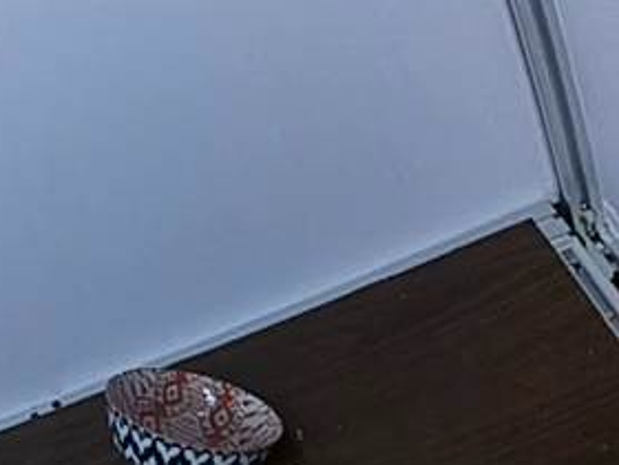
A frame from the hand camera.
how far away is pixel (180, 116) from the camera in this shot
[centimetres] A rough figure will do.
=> 55 cm
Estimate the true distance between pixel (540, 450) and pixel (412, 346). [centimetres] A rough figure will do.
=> 14 cm
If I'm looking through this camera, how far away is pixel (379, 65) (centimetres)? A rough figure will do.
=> 55 cm
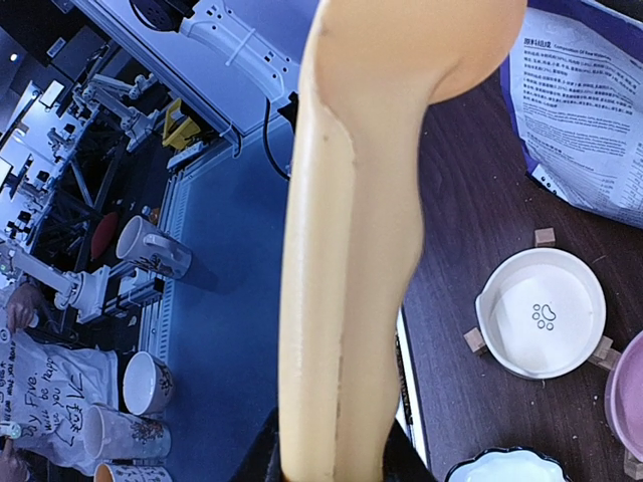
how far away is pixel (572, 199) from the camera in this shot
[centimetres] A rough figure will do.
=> 30 cm
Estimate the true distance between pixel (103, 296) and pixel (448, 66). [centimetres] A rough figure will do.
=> 98 cm
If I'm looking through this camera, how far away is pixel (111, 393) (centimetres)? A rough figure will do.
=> 67 cm
